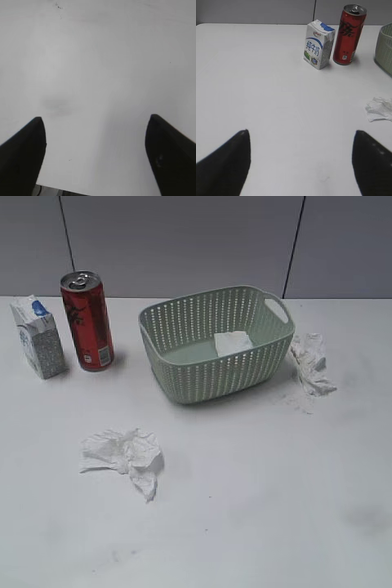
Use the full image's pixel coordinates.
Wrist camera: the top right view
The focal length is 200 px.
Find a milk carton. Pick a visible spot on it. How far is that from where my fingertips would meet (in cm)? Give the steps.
Where the fingertips would meet: pixel (300, 144), depth ≈ 12.0 cm
Milk carton: pixel (318, 44), depth ≈ 46.4 cm
Ahead = object depth − fingertip depth = 46.4 − 12.0 = 34.4 cm
Right of the fingertips ≈ 4.8 cm
Down from the fingertips ≈ -14.1 cm
Distance = √(ahead² + right² + down²) = √(34.4² + 4.8² + (-14.1)²) = 37.5 cm
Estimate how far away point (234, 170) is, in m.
0.095
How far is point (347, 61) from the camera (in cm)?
52.2
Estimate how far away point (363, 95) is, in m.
0.460
